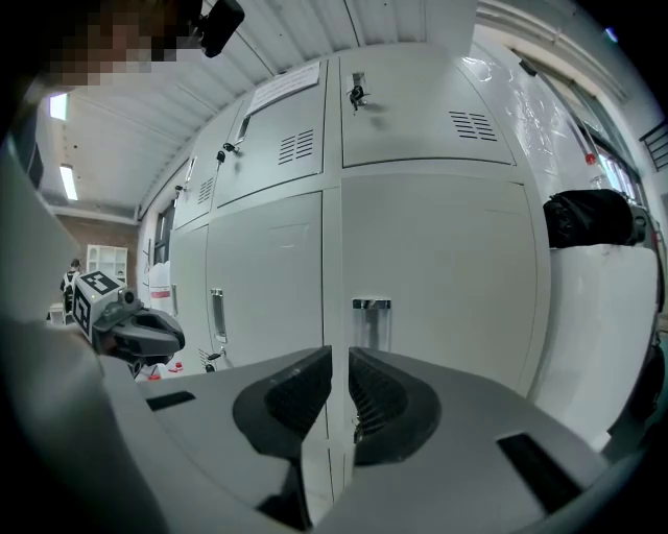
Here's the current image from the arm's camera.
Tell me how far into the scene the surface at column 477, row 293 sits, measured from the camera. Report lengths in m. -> 0.150 m
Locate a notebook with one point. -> I can't spot any notebook.
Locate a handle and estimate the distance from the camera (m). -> column 372, row 318, 0.187 m
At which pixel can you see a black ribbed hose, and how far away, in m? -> The camera can't see the black ribbed hose from here.
